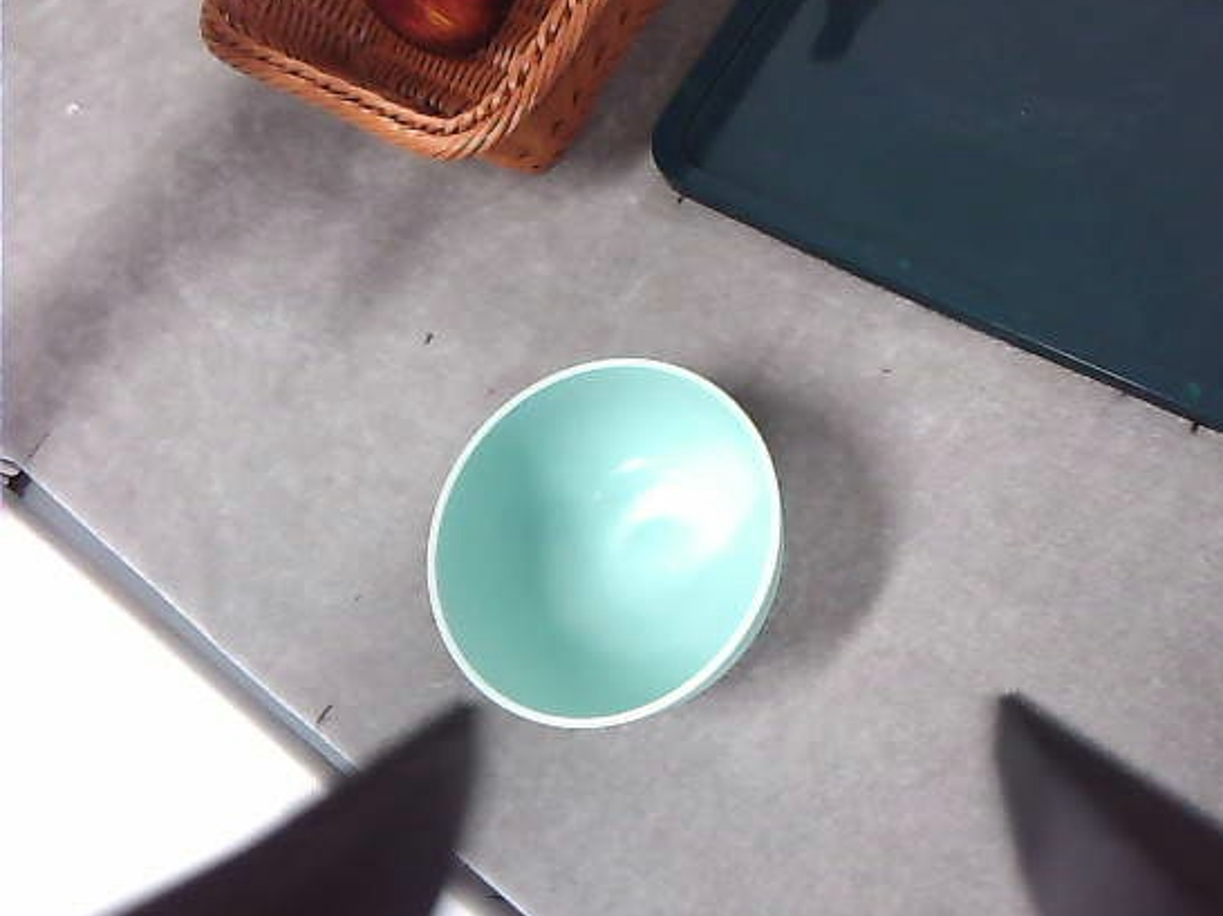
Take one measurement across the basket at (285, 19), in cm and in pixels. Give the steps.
Physical size ≈ 16.6 cm
Edges: (225, 62), (617, 62)
Size in pixels = 617 - 225 = 392 px
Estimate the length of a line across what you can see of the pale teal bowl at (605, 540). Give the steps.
Physical size ≈ 12.2 cm
Edges: (604, 361), (604, 724)
Size in pixels = 724 - 361 = 363 px
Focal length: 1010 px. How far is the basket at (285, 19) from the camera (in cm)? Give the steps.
Distance from the camera = focal length · physical size / size in pixels = 1010 · 16.6 / 392 = 42.8 cm
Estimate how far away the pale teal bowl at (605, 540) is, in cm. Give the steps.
Distance from the camera = focal length · physical size / size in pixels = 1010 · 12.2 / 363 = 33.9 cm
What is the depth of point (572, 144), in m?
0.438
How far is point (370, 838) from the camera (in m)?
0.091
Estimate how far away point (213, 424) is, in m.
0.450
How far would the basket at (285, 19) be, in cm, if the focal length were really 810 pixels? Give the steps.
Distance from the camera = focal length · physical size / size in pixels = 810 · 16.6 / 392 = 34.3 cm
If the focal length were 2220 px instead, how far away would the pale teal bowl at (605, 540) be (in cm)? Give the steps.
Distance from the camera = focal length · physical size / size in pixels = 2220 · 12.2 / 363 = 74.6 cm
